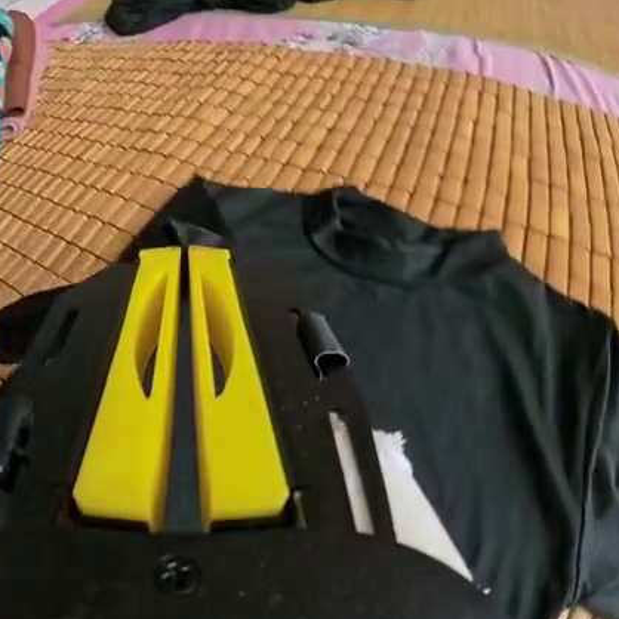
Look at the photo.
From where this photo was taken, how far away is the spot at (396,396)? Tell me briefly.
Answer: In camera coordinates, the spot at (396,396) has a depth of 30.7 cm.
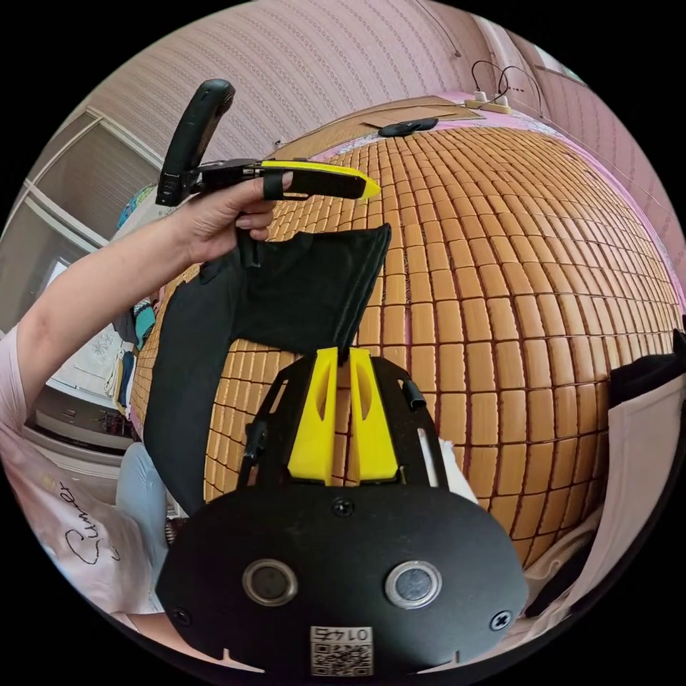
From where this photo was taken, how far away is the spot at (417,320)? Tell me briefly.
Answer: In camera coordinates, the spot at (417,320) has a depth of 17.1 cm.
